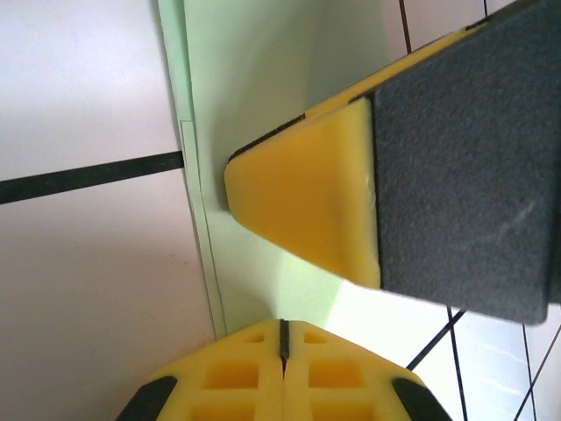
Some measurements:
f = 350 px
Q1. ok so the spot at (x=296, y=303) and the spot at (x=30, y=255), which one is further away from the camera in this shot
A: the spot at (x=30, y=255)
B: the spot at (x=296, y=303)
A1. B: the spot at (x=296, y=303)

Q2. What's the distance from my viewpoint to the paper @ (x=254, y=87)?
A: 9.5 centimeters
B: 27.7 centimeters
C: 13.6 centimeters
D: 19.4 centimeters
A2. A: 9.5 centimeters

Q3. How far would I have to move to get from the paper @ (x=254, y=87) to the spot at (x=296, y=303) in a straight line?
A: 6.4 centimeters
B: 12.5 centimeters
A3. A: 6.4 centimeters

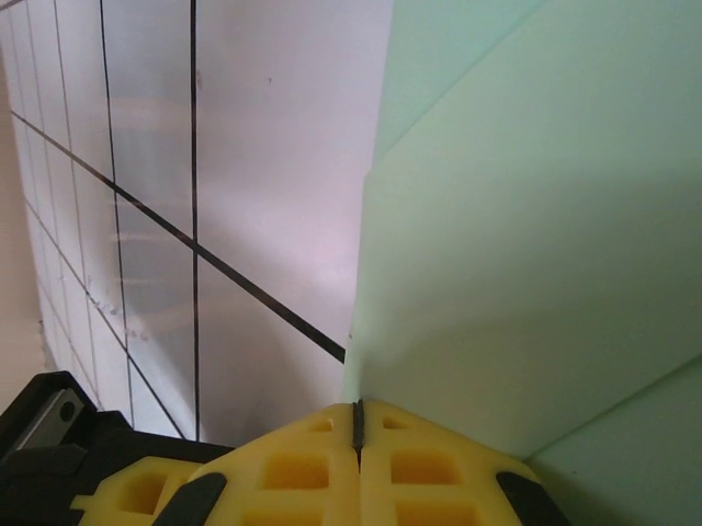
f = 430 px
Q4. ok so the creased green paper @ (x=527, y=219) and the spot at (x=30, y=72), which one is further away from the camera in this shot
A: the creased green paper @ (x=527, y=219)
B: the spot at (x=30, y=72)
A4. B: the spot at (x=30, y=72)

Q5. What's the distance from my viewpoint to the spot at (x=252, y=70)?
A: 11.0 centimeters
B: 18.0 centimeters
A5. A: 11.0 centimeters

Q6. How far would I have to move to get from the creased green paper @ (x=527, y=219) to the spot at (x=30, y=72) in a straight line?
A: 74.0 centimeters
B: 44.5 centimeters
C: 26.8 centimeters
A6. B: 44.5 centimeters

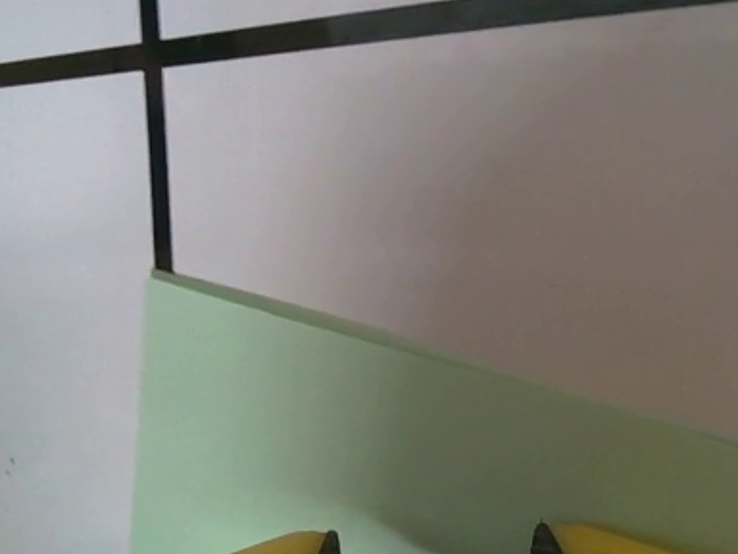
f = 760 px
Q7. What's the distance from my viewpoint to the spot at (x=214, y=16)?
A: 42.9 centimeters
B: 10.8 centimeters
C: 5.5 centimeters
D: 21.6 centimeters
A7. B: 10.8 centimeters

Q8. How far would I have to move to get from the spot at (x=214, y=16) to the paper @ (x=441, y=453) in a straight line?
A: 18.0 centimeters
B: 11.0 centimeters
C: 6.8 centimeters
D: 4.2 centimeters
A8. C: 6.8 centimeters

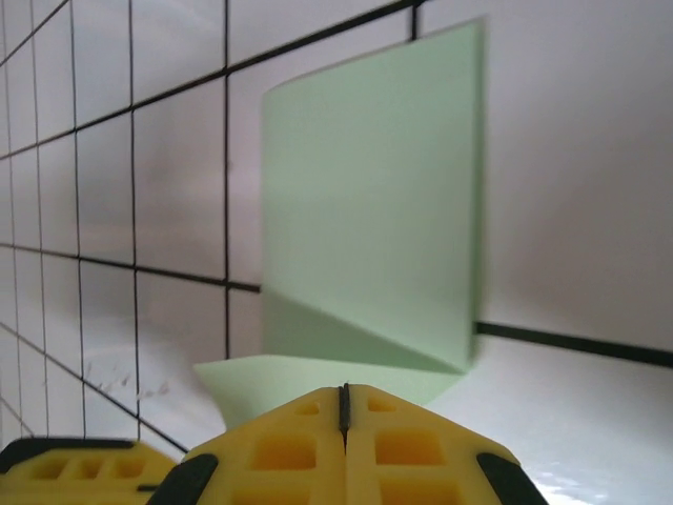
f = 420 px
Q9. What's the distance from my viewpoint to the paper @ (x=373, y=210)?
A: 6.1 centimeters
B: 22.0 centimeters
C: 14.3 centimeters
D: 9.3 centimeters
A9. C: 14.3 centimeters

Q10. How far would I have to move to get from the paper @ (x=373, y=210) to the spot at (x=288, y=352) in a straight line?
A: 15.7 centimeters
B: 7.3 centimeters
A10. B: 7.3 centimeters

